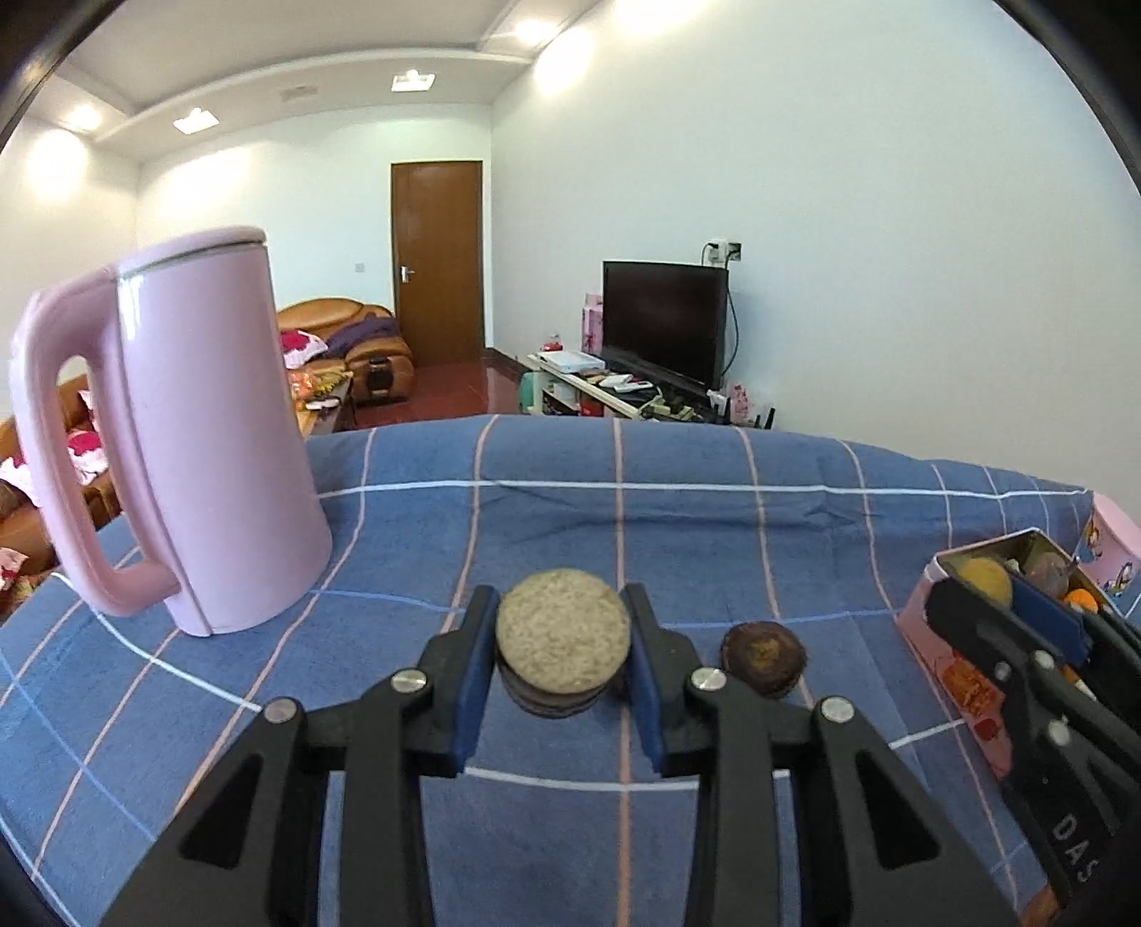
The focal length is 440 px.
- Does the halved fruit near (564, 642) measure wider than 1 cm? Answer yes or no.
- yes
- Compared with the dark wrinkled fruit near (761, 654), is the halved fruit near (564, 642) farther from the camera or closer to it?
- closer
- Horizontally in the photo, is the path from the halved fruit near (564, 642) to the dark wrinkled fruit near (761, 654) to the right or to the left?
- right
- From the camera's point of view, does the halved fruit near (564, 642) need to move closer or farther to get to the blue checked cloth near (714, 528)?
- farther
